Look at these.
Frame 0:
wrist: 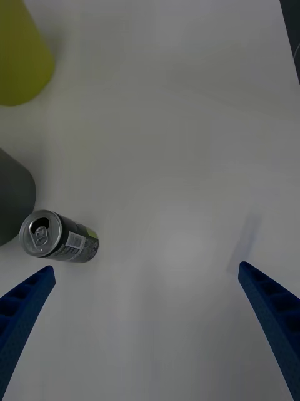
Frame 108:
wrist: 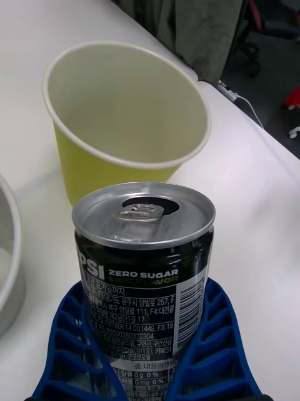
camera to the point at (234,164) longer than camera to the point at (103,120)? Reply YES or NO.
YES

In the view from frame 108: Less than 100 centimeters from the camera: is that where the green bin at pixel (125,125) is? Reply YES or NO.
YES

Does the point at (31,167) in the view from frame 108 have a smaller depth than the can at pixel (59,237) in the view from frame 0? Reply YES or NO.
NO

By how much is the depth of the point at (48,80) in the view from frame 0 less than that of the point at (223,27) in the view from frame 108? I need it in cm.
16.9 centimeters

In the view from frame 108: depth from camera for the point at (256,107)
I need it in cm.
204.8 centimeters

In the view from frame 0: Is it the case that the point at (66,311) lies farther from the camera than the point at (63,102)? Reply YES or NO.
NO

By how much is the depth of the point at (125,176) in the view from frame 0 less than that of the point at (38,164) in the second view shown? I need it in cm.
8.3 centimeters

